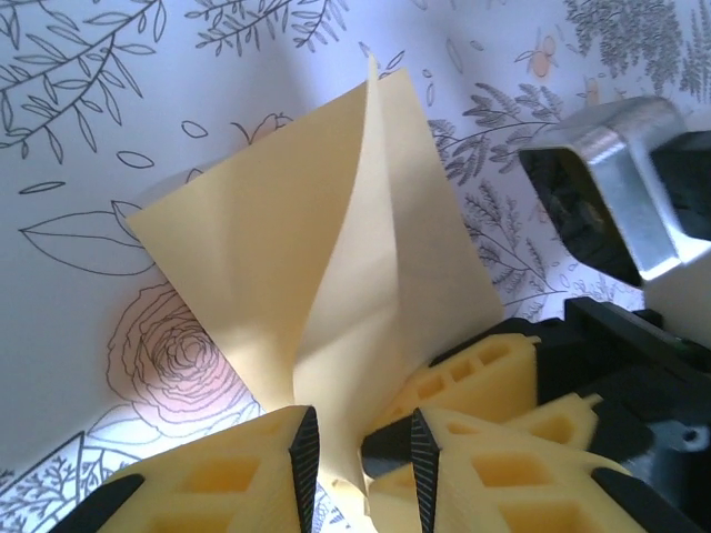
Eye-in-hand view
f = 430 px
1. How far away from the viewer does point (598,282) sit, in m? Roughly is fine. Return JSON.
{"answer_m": 0.24}
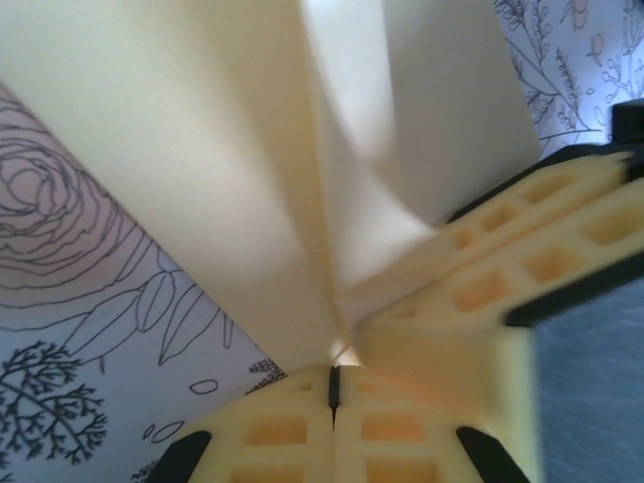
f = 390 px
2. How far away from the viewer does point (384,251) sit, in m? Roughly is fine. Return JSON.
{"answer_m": 0.09}
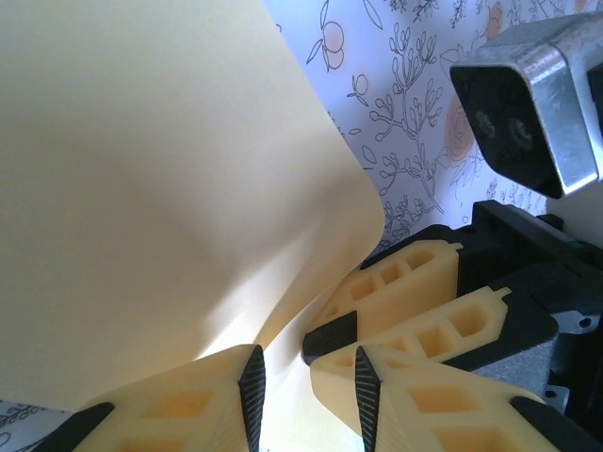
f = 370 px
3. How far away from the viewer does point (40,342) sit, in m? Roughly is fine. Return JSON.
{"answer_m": 0.07}
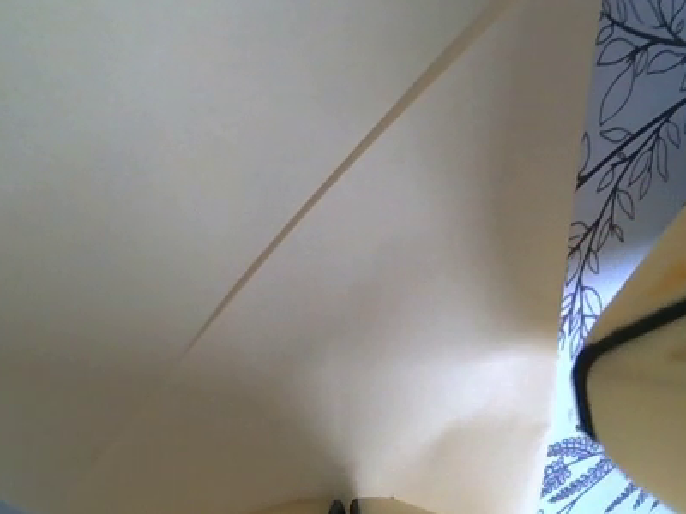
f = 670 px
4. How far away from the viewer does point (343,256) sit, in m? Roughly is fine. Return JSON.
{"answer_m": 0.08}
